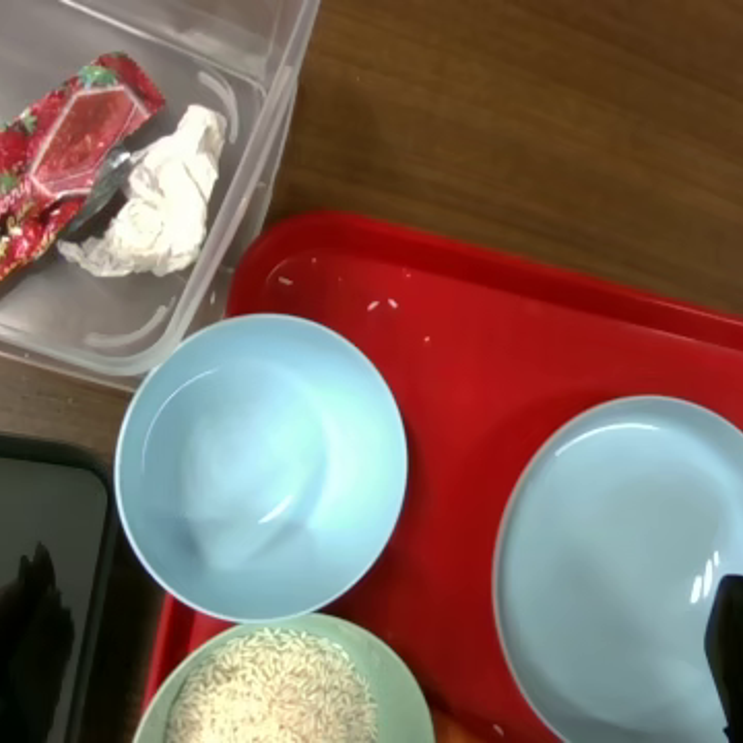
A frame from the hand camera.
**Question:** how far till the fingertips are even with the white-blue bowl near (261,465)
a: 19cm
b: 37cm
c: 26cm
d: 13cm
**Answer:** a

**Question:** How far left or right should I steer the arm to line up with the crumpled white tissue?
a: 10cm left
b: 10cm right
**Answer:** a

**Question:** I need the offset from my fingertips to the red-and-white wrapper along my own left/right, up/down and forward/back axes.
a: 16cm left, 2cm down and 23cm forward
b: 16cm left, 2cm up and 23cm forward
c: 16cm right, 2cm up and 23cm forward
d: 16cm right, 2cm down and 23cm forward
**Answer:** b

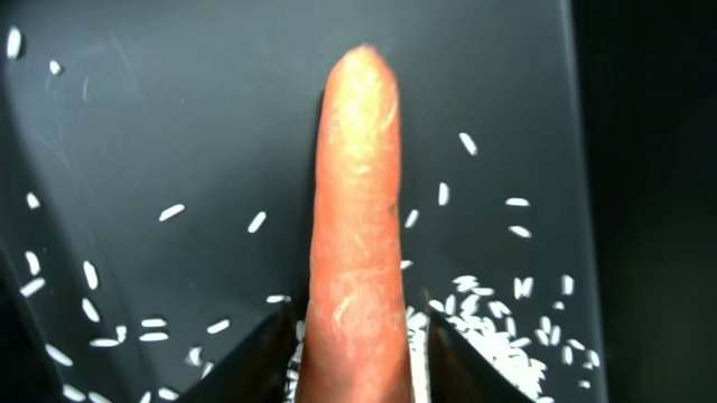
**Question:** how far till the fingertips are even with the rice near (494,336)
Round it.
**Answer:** 2cm

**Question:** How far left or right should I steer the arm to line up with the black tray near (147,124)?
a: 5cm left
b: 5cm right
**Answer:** a

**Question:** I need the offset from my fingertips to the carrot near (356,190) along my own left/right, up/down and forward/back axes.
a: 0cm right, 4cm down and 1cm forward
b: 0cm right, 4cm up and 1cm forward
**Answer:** b

